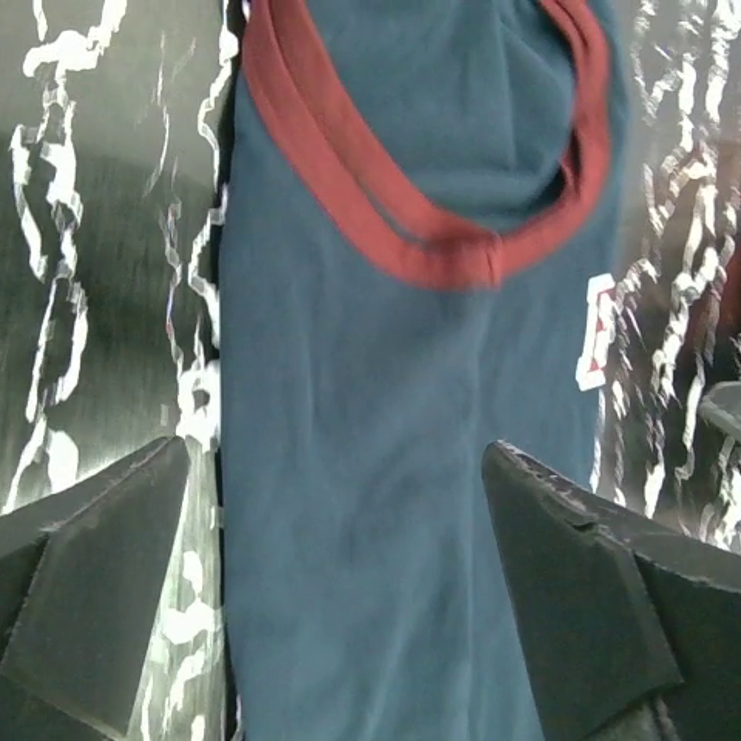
Prompt: State the lateral offset of the navy fabric at pixel x=372, y=385 with respect to the gripper tips. Use centimeters.
Response: 1.5 centimeters right

Prompt: tcp to the navy fabric at pixel x=372, y=385 along the approach axis, how far
(A) 4.2 centimeters
(B) 8.5 centimeters
(C) 6.0 centimeters
(D) 12.2 centimeters
Response: B

